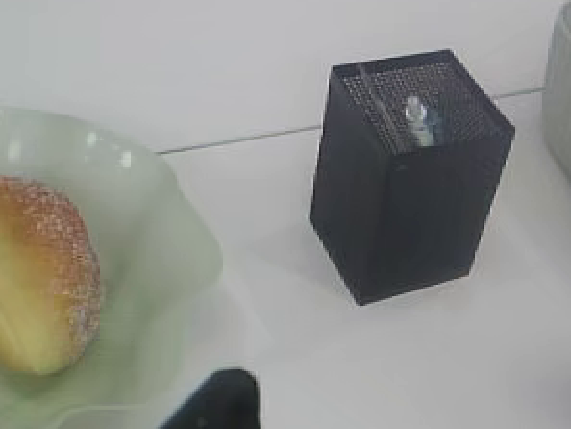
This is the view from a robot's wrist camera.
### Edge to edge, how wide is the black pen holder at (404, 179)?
3.8 inches.

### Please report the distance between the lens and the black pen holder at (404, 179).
17.7 inches.

